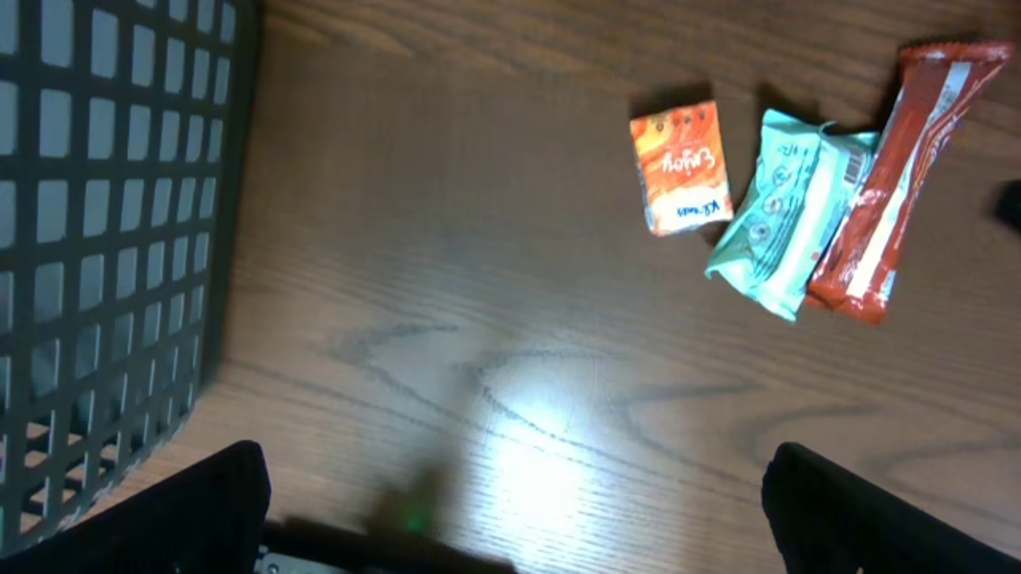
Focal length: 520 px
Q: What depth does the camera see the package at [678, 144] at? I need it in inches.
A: 12in
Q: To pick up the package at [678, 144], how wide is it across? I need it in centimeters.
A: 5cm
